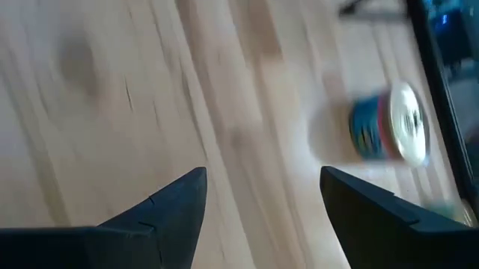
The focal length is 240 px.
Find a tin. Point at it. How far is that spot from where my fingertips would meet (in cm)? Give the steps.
Where the fingertips would meet: at (268, 176), depth ≈ 10.9 cm
Tin: at (388, 119), depth ≈ 22.1 cm
Forward = object depth − fingertip depth = 22.1 − 10.9 = 11.2 cm
Right of the fingertips ≈ 12.1 cm
Down from the fingertips ≈ -3.2 cm
Straight-line distance = √(forward² + right² + down²) = √(11.2² + 12.1² + (-3.2)²) = 16.8 cm
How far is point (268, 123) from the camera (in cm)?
19.3
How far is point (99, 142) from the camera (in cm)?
12.6
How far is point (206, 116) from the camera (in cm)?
16.3
